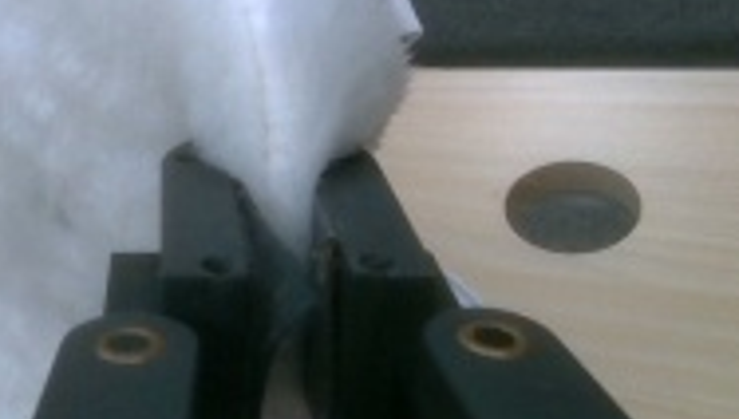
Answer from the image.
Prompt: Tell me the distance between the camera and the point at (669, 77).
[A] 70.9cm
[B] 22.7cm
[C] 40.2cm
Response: C

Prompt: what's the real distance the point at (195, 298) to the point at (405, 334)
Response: 1.9cm.

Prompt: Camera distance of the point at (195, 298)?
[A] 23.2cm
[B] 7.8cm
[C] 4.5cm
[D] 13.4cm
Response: B

